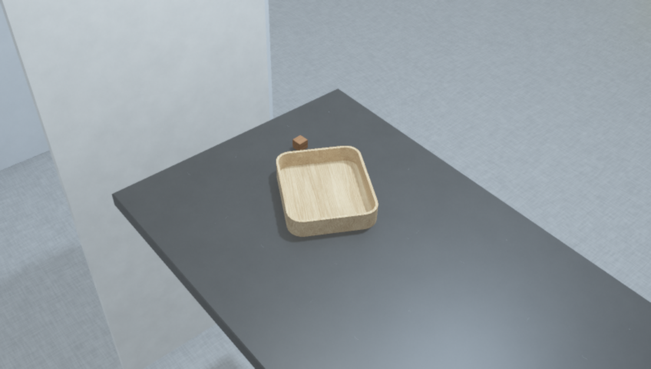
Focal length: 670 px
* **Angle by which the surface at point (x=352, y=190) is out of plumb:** 90 deg
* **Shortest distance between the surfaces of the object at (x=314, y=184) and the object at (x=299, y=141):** 35mm
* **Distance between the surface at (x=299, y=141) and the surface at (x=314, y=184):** 103mm
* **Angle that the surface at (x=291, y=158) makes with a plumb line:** 0 deg
